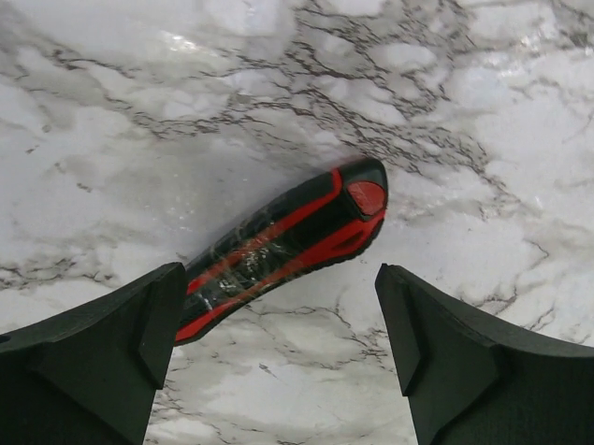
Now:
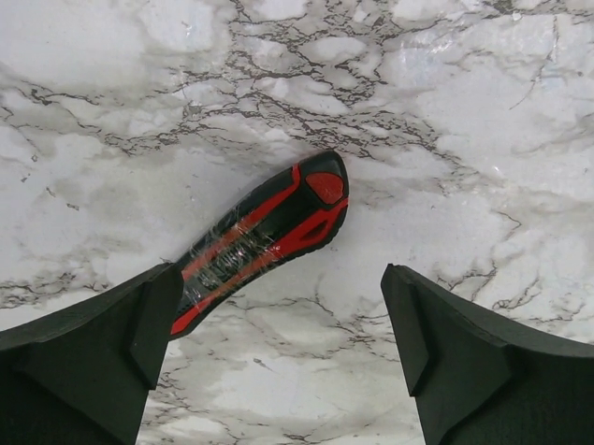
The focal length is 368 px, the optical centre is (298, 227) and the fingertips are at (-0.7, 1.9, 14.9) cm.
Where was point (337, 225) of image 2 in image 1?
[371, 238]
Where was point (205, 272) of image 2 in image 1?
[226, 277]
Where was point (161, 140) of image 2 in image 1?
[198, 127]
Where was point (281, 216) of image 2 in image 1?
[315, 223]
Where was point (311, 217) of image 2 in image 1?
[347, 227]
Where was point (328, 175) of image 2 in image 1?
[370, 184]
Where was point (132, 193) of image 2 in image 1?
[155, 180]
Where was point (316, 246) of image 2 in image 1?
[347, 257]
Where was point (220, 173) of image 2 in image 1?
[258, 170]
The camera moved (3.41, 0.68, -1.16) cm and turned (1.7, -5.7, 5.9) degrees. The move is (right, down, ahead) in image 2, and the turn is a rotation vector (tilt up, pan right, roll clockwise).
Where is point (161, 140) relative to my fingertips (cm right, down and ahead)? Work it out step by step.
Same point in image 1: (198, 127)
Lens distortion: small
With the camera's turn undone = (198, 127) rotated by (-1.7, 5.7, -5.9) degrees = (228, 149)
Shift in x = 228 − 161 = 67 px
Pixels from centre = 228 − 298 = -70 px
Depth = (focal length × move right − pixels from centre × move ahead) / shift = (368 × 3.41 − (-70) × (-1.16)) / 67 = (1254.88 − 81.2) / 67 = 1173.68 / 67 = 17.5 cm
Right of the camera = (x − centre x) × depth / focal length = (161 − 298) × 17.5 / 368 = -6.5 cm
Down from the camera = (y − centre y) × depth / focal length = (140 − 227) × 17.5 / 368 = -4.1 cm
Offset = (right, down, depth) − fingertips = (-6.5, -4.1, 17.5) − (-0.7, 1.9, 14.9) = (-5.8, -6.0, 2.6) cm
Between the fingers? no
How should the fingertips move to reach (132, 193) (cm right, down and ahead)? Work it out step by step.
Same point in image 1: (155, 180)
Lens distortion: small
With the camera's turn undone = (155, 180) rotated by (-1.7, 5.7, -5.9) degrees = (193, 205)
Shift in x = 193 − 132 = 61 px
Pixels from centre = 193 − 298 = -105 px
Depth = (focal length × move right − pixels from centre × move ahead) / shift = (368 × 3.41 − (-105) × (-1.16)) / 61 = (1254.88 − 121.8) / 61 = 1133.08 / 61 = 18.6 cm
Right of the camera = (x − centre x) × depth / focal length = (132 − 298) × 18.6 / 368 = -8.4 cm
Down from the camera = (y − centre y) × depth / focal length = (193 − 227) × 18.6 / 368 = -1.7 cm
Offset = (right, down, depth) − fingertips = (-8.4, -1.7, 18.6) − (-0.7, 1.9, 14.9) = (-7.7, -3.6, 3.7) cm
Between the fingers? no
